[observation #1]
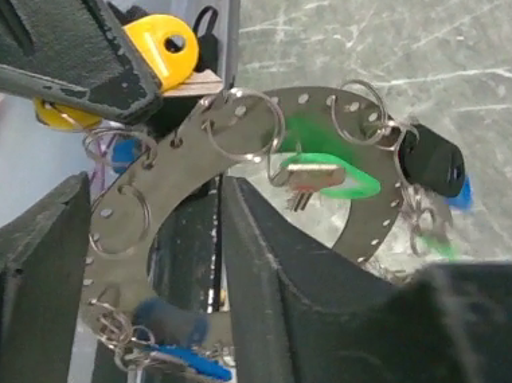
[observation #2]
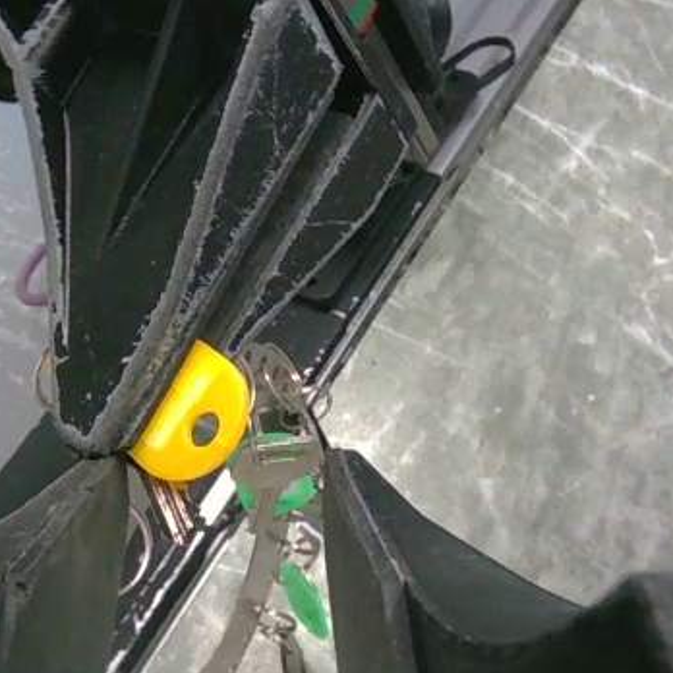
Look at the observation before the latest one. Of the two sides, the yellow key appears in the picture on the left.
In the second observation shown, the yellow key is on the left.
